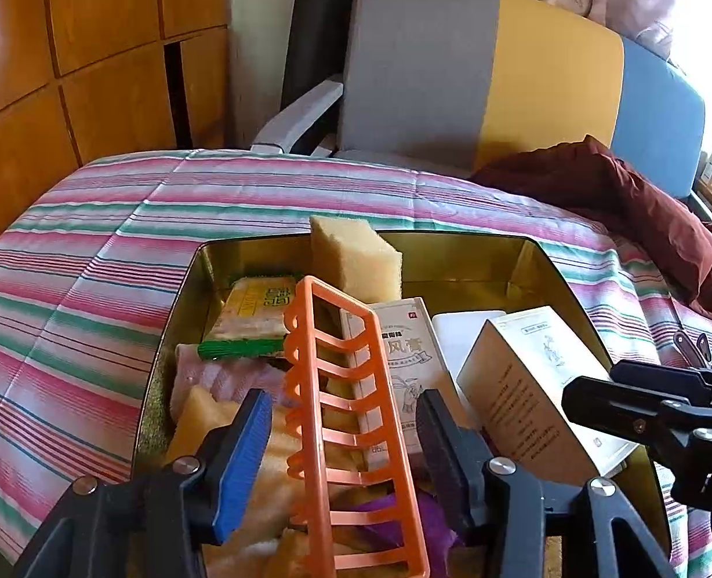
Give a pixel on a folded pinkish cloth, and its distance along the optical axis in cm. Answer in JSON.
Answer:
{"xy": [229, 379], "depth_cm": 18.3}

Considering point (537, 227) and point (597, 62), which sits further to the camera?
point (597, 62)

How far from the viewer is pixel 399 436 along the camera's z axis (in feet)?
0.460

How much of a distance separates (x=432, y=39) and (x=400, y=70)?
12.7 centimetres

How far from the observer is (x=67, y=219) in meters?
0.357

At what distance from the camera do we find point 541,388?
0.137 meters

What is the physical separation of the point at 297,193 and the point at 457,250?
0.674 feet

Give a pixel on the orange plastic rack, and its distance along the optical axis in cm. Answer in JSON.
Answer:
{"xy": [357, 436], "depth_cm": 15.2}

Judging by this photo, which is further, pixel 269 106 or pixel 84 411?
pixel 269 106

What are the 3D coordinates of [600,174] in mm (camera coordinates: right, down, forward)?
(351, -166, 404)

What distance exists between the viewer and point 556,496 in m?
0.066

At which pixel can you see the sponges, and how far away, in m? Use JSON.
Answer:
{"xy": [357, 257], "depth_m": 0.212}

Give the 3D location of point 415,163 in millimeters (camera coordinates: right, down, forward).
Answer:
(158, -332, 891)

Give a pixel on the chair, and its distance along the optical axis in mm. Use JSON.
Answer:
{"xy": [421, 72], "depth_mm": 793}

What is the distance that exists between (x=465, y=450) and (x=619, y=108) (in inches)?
42.32

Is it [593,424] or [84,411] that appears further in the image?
[84,411]

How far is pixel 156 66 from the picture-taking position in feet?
2.391

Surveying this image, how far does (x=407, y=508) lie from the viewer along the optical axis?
4.64 inches

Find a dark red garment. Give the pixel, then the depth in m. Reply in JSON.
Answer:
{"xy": [641, 211], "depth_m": 0.362}

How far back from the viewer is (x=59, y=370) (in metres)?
0.211

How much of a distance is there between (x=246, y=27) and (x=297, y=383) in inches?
54.00

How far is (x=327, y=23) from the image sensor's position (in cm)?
80.4
